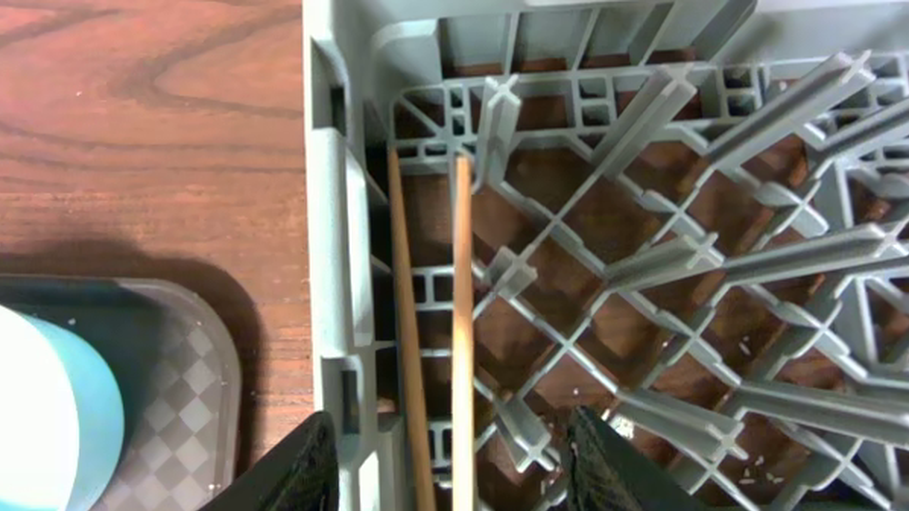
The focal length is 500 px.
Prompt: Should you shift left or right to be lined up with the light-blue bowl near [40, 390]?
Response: left

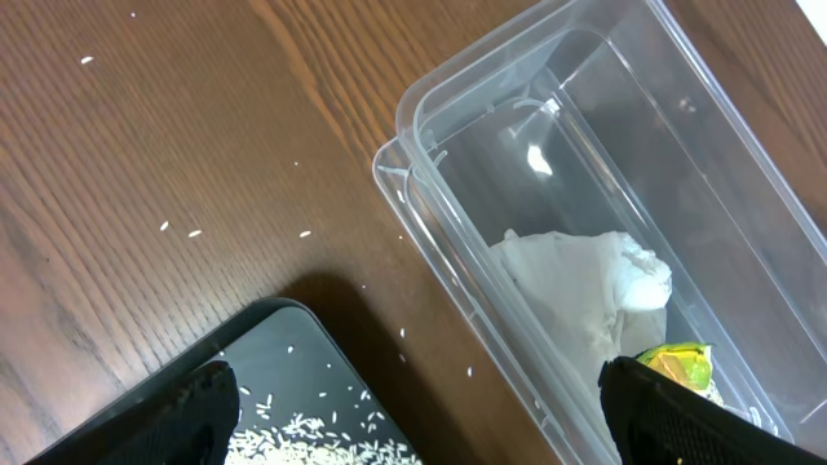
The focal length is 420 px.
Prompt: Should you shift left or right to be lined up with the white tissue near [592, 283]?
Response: right

